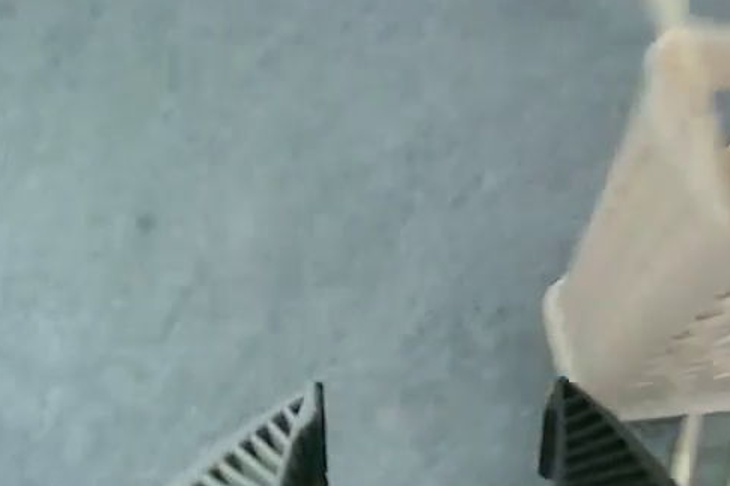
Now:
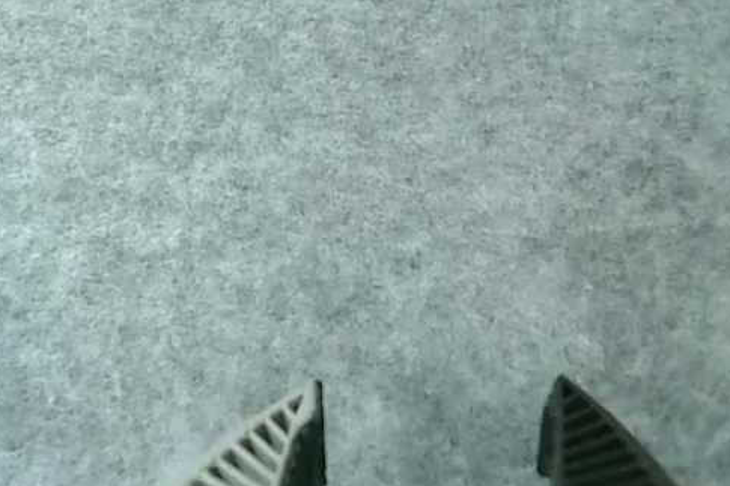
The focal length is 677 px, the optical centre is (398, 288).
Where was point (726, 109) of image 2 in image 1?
[494, 295]
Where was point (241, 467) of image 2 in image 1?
on the gripper
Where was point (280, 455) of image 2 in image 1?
on the gripper
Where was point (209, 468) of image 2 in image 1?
on the gripper
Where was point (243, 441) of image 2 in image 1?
on the gripper
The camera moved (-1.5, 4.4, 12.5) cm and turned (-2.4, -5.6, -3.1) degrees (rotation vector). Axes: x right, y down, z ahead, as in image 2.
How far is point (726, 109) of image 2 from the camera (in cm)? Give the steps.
Match in image 1: (494, 295)
Lens distortion: small
Without the rotation = (494, 295) rotated by (2.4, 5.6, 3.1) degrees = (563, 274)
Disparity in y = 274 - 109 = 165 px
Pixels from centre = 274 - 288 = -14 px
Depth = (focal length × move down - pixels from centre × move ahead) / disparity = (677 × 4.4 - (-14) × 12.5) / 165 = (2978.8 - (-175)) / 165 = 3153.8 / 165 = 19.1 cm
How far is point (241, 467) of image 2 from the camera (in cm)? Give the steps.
Match in image 1: it moves with the camera, so can't triangulate
Estimated depth ≈ 10.5 cm
